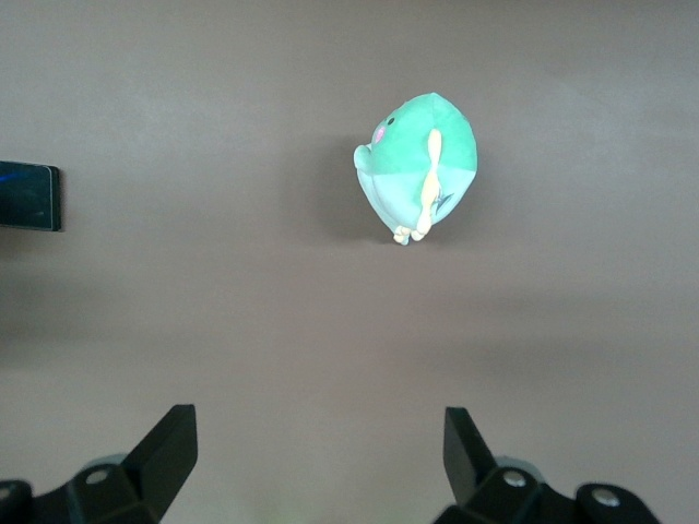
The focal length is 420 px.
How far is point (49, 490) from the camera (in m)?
0.634
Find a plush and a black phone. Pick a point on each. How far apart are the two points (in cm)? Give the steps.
Plush: pixel (418, 164), depth ≈ 37.8 cm
Black phone: pixel (30, 190), depth ≈ 54.1 cm
Gap in the image plane ≈ 47.6 cm
Depth gap = 54.1 − 37.8 = 16.3 cm
Total distance = √(gap in the image plane² + depth gap²) = √(47.6² + 16.3²) = 50.3 cm
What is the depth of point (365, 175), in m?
0.483
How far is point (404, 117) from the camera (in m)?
0.389
